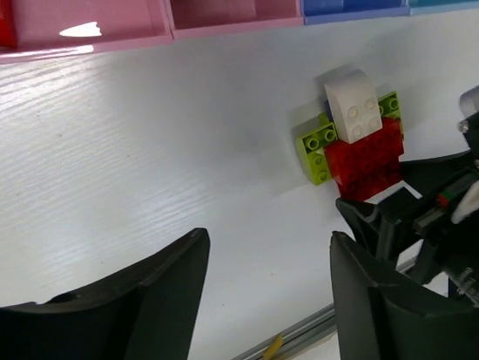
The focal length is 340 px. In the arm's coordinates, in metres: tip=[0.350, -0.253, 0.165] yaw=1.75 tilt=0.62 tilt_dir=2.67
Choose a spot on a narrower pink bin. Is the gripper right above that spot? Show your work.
Narrower pink bin: at (200, 13)
Where the gripper would land: (198, 153)
Offset right in the image ≈ 0.009 m
Offset up in the image ≈ 0.101 m
Image right, in the arm's axes = (cos(yaw), sin(yaw)) = (cos(1.75), sin(1.75)) = (-0.178, 0.984)
Image up, in the arm's axes = (-sin(yaw), cos(yaw)) = (-0.984, -0.178)
Move = offset right * image right + offset up * image up = 0.009 * (-0.178, 0.984) + 0.101 * (-0.984, -0.178) = (-0.101, -0.009) m
Target = tip + move = (0.350, -0.253) + (-0.101, -0.009) = (0.249, -0.262) m
Length of the move = sqrt((-0.101)^2 + (-0.009)^2) = 0.101 m
Lined up (within 0.02 m)? 0.101 >= 0.02, so no
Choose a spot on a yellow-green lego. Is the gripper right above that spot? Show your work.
Yellow-green lego: at (310, 144)
Where the gripper would land: (198, 153)
Offset right in the image ≈ 0.093 m
Offset up in the image ≈ 0.002 m
Image right, in the arm's axes = (cos(yaw), sin(yaw)) = (cos(1.75), sin(1.75)) = (-0.178, 0.984)
Image up, in the arm's axes = (-sin(yaw), cos(yaw)) = (-0.984, -0.178)
Move = offset right * image right + offset up * image up = 0.093 * (-0.178, 0.984) + 0.002 * (-0.984, -0.178) = (-0.019, 0.091) m
Target = tip + move = (0.350, -0.253) + (-0.019, 0.091) = (0.331, -0.162) m
Length of the move = sqrt((-0.019)^2 + 0.091^2) = 0.093 m
Lined up (within 0.02 m)? 0.093 >= 0.02, so no
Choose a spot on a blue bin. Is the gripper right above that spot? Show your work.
Blue bin: at (326, 4)
Where the gripper would land: (198, 153)
Offset right in the image ≈ 0.107 m
Offset up in the image ≈ 0.111 m
Image right, in the arm's axes = (cos(yaw), sin(yaw)) = (cos(1.75), sin(1.75)) = (-0.178, 0.984)
Image up, in the arm's axes = (-sin(yaw), cos(yaw)) = (-0.984, -0.178)
Move = offset right * image right + offset up * image up = 0.107 * (-0.178, 0.984) + 0.111 * (-0.984, -0.178) = (-0.128, 0.086) m
Target = tip + move = (0.350, -0.253) + (-0.128, 0.086) = (0.222, -0.167) m
Length of the move = sqrt((-0.128)^2 + 0.086^2) = 0.154 m
Lined up (within 0.02 m)? 0.154 >= 0.02, so no
